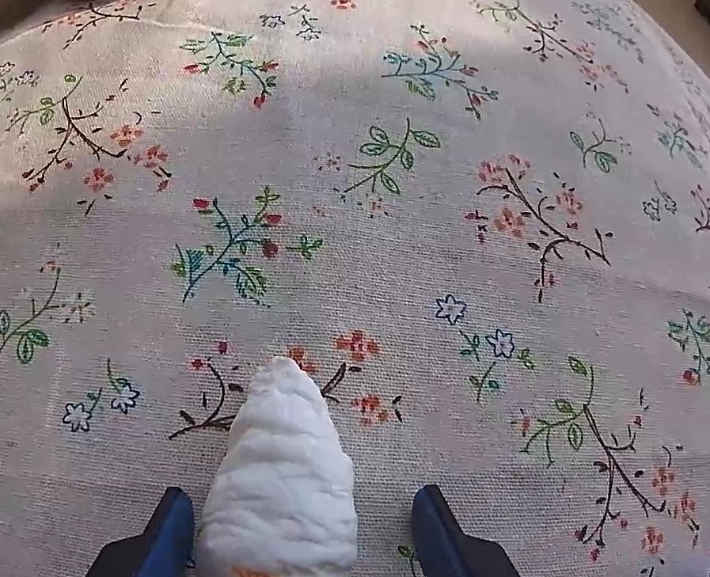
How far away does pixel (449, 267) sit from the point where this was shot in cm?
14.6

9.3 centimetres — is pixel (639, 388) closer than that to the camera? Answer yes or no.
no

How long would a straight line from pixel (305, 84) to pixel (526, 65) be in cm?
10.0

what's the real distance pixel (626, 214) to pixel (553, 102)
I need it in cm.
5.6

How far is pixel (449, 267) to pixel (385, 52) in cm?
9.7

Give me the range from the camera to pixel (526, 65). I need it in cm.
19.3

